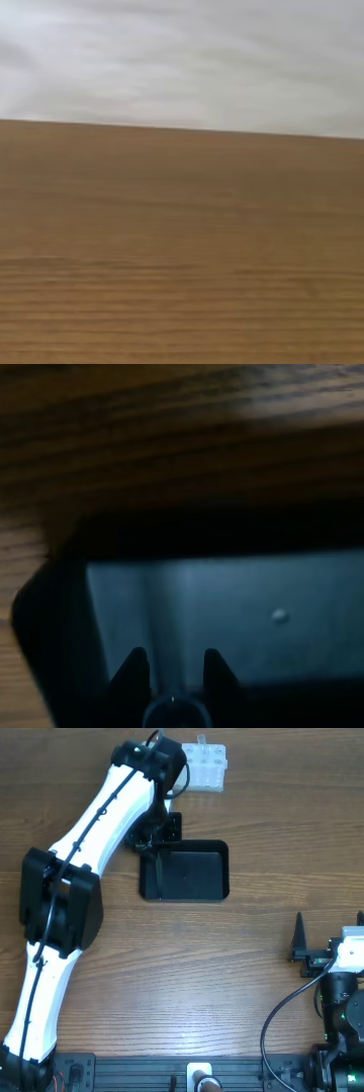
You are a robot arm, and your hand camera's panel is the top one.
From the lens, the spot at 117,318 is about 353 mm away.
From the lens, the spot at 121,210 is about 473 mm away.
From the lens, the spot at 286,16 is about 595 mm away.
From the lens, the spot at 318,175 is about 573 mm away.
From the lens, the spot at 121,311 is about 359 mm away.
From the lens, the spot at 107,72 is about 607 mm away.
